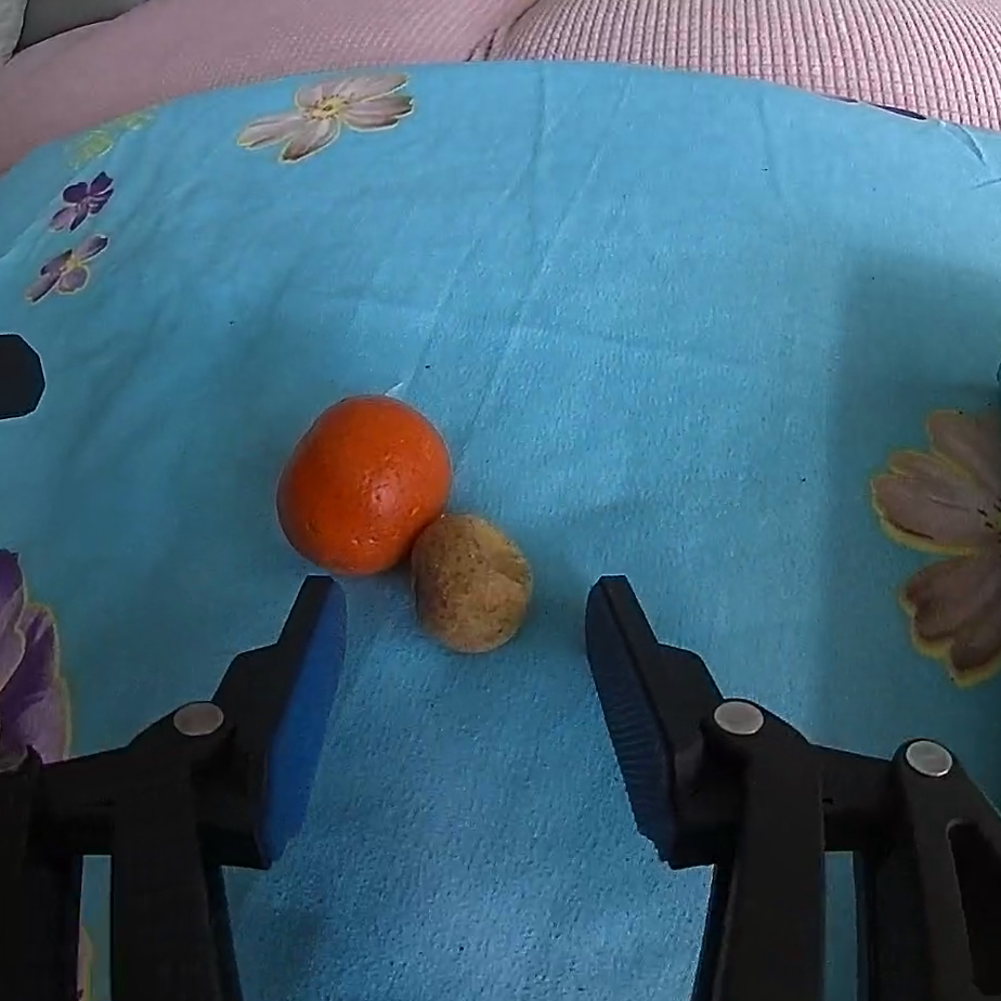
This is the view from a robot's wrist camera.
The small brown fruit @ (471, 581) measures 2.3 cm across.
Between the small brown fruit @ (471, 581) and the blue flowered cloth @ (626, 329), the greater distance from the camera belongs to the blue flowered cloth.
